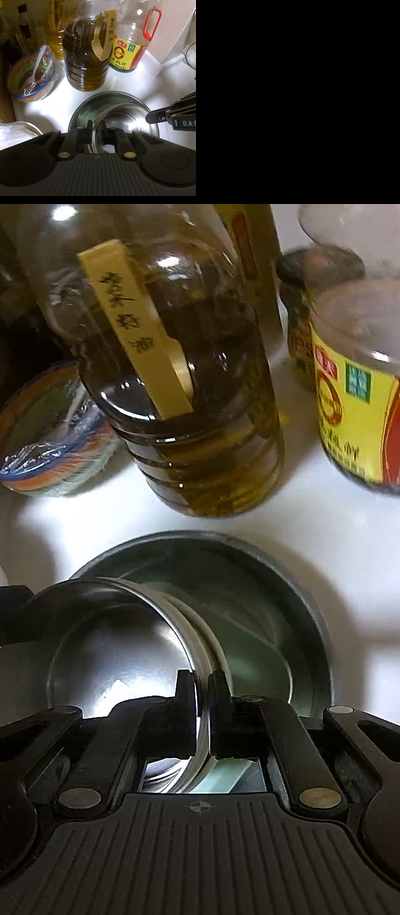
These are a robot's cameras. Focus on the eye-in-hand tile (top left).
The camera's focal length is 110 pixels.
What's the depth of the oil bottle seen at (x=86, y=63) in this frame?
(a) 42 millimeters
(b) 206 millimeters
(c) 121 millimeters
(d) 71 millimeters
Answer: b
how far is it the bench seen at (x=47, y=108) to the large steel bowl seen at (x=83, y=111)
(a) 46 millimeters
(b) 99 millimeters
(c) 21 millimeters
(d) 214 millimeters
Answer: b
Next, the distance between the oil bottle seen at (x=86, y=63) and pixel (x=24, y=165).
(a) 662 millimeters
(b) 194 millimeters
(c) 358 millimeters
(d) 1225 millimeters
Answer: b
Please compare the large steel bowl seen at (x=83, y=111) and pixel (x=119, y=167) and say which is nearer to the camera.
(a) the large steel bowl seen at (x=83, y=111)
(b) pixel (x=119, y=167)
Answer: b
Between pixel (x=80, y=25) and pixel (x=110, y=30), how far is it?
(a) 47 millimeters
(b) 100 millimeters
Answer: a
